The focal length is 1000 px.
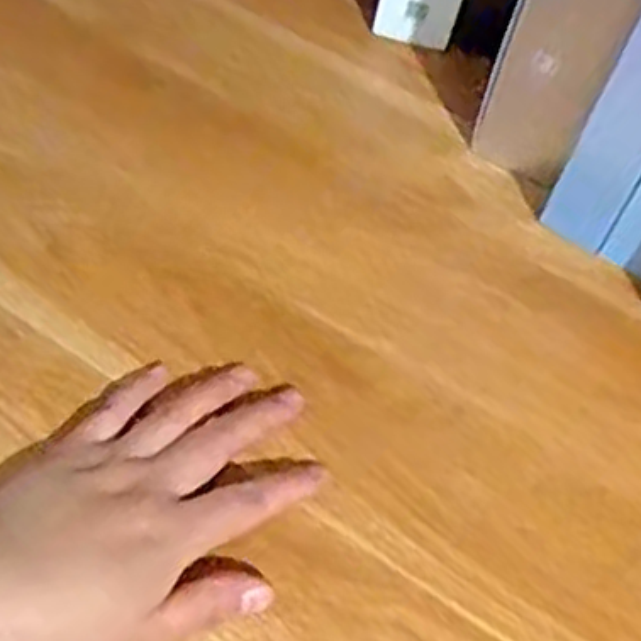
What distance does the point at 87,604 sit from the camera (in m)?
0.395

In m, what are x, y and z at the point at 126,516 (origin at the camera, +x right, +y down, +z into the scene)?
(-0.076, 0.075, 0.404)

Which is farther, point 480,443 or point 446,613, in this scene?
point 480,443

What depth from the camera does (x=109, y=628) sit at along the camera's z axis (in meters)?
0.401

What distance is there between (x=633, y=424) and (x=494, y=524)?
96 millimetres

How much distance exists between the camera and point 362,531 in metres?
0.466

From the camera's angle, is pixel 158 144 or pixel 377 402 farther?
pixel 158 144

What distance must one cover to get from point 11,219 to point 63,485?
0.187 m

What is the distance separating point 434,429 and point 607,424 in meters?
0.089

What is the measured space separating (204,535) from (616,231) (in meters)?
0.279

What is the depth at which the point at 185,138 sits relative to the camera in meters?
0.596

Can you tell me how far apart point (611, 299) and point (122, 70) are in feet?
1.033

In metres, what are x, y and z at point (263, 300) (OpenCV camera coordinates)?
(-0.031, -0.011, 0.539)

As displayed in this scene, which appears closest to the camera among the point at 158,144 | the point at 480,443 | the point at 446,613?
the point at 446,613

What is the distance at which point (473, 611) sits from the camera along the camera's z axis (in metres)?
0.461

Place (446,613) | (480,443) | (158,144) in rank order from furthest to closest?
(158,144) → (480,443) → (446,613)

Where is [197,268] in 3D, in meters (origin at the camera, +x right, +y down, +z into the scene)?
(-0.067, -0.028, 0.542)

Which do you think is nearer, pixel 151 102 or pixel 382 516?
pixel 382 516

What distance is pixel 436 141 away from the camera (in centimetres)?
61.2

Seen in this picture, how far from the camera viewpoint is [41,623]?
0.390 m

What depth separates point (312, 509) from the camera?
1.510 ft

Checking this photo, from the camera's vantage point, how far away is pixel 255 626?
1.405ft

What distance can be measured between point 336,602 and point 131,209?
24.0cm
